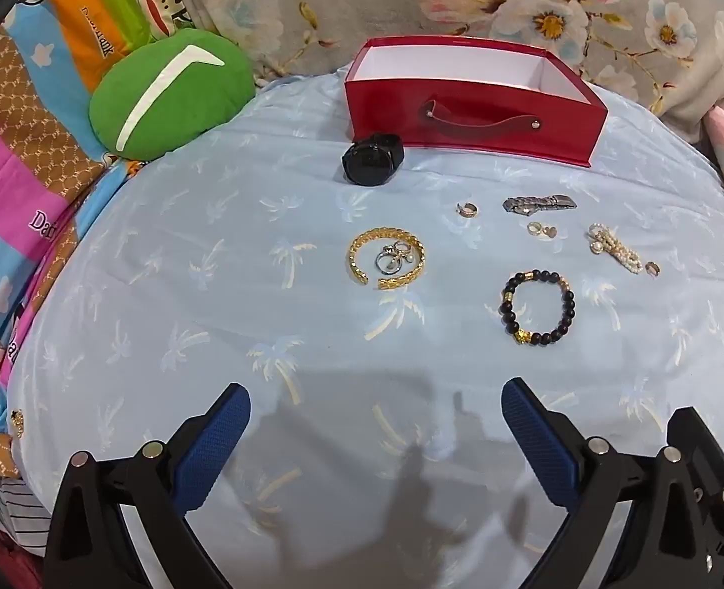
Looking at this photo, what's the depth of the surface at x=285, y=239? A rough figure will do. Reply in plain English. The distance from the camera to the surface at x=285, y=239 is 27 centimetres.
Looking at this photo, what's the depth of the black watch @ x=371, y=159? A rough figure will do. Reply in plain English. The distance from the camera to the black watch @ x=371, y=159 is 28 centimetres.
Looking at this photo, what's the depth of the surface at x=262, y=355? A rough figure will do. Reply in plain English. The distance from the camera to the surface at x=262, y=355 is 21 centimetres.
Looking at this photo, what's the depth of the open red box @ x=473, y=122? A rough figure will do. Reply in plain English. The distance from the camera to the open red box @ x=473, y=122 is 30 centimetres.
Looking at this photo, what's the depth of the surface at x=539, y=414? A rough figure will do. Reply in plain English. The distance from the camera to the surface at x=539, y=414 is 8 centimetres.
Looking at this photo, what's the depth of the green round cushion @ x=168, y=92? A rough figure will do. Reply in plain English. The distance from the camera to the green round cushion @ x=168, y=92 is 41 centimetres.
